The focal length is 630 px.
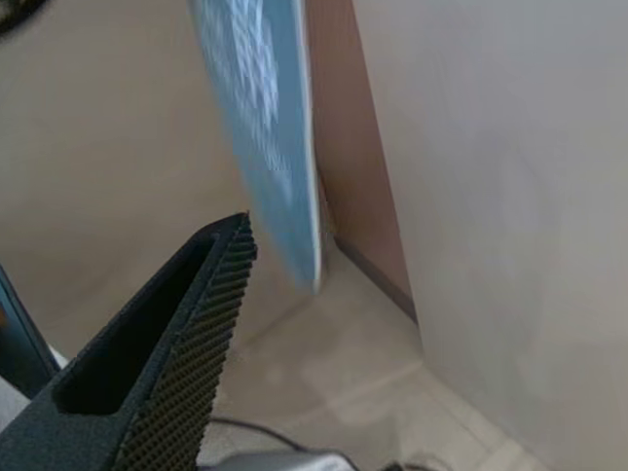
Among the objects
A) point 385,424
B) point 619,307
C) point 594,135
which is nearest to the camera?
point 594,135

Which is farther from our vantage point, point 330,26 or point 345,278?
point 345,278

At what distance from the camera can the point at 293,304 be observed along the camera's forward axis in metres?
1.167

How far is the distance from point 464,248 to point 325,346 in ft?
1.614

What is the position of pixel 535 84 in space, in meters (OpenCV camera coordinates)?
(0.152, -0.105, 0.420)

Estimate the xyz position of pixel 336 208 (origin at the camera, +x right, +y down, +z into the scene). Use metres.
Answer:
(0.042, -0.047, 1.127)

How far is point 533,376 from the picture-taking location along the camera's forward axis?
2.362 feet

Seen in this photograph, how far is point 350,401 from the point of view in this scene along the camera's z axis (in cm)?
102.6

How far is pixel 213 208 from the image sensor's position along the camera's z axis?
0.963 metres

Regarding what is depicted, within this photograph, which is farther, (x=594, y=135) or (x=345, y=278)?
(x=345, y=278)

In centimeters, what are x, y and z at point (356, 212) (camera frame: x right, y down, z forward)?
(7.3, -3.8, 105.3)

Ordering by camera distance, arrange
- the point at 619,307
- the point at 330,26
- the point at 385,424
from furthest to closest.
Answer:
the point at 385,424 → the point at 330,26 → the point at 619,307

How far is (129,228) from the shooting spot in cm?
89.7

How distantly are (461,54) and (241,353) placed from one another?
80.0cm

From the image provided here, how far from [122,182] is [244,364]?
1.379ft

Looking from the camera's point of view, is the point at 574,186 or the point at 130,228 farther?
the point at 130,228

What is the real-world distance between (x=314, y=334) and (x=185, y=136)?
0.425 m

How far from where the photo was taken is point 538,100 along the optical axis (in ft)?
1.396

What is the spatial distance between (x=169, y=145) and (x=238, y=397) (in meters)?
0.460

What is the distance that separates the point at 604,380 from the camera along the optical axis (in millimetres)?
590

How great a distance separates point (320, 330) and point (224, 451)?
0.838 feet

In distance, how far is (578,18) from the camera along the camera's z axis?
1.162ft

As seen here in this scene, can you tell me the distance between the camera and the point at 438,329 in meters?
0.877
